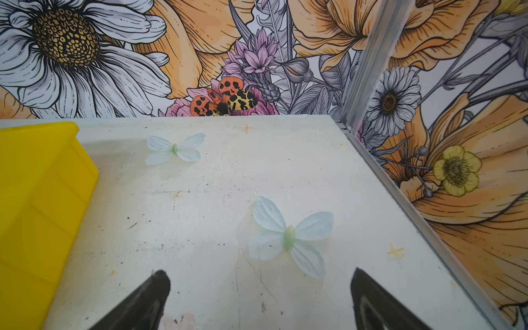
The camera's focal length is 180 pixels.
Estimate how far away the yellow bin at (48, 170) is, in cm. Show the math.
Real size ~ 18.9 cm
Edge pixels: (49, 123), (49, 306)
Size in pixels = 306 - 123 = 183 px
Distance from the camera = focal length * real size / size in pixels = 180 * 18.9 / 183 = 18.6 cm
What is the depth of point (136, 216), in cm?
23.2
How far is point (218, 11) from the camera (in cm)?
31.7
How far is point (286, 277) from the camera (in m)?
0.19
